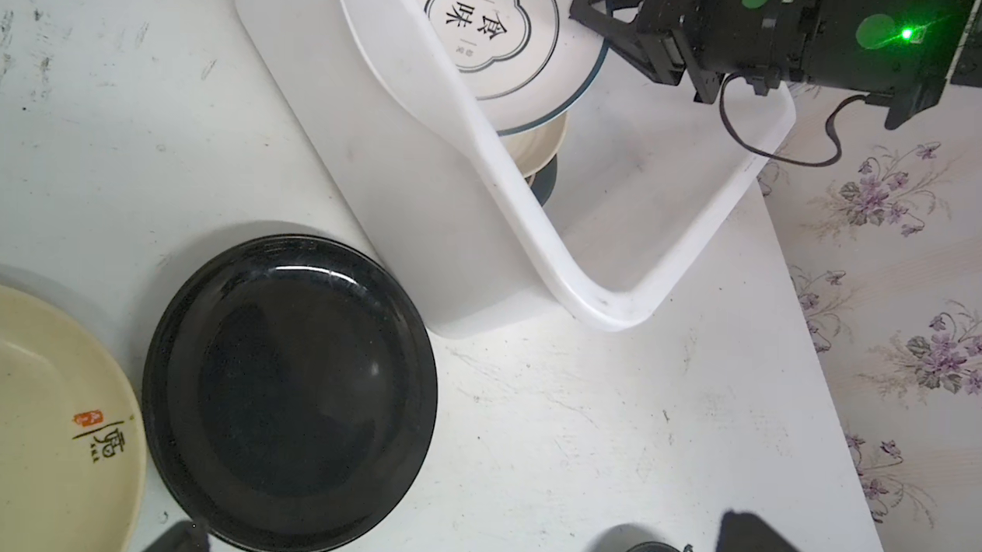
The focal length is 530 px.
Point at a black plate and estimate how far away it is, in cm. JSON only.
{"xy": [288, 393], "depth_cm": 27.4}
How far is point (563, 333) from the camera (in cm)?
41.5
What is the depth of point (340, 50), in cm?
27.0
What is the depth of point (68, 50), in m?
0.274
